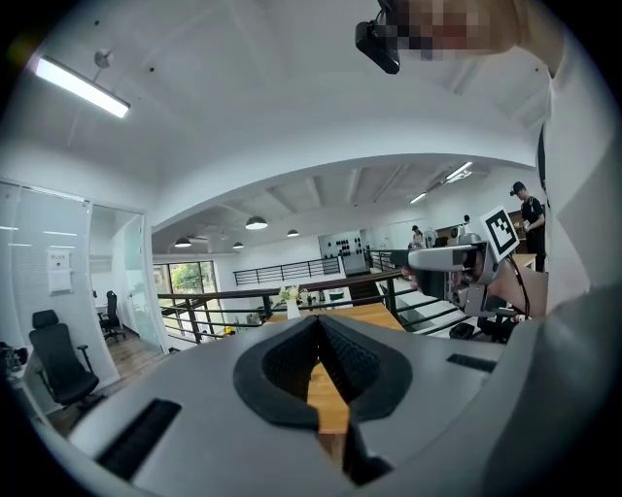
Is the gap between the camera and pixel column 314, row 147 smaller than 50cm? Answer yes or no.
No

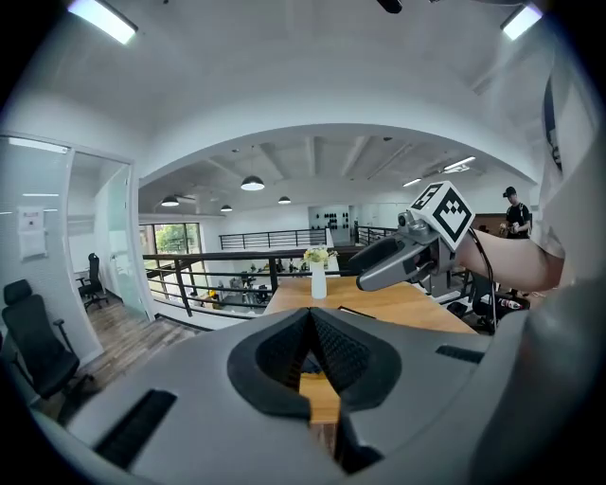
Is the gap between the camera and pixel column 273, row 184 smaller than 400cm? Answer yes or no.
No

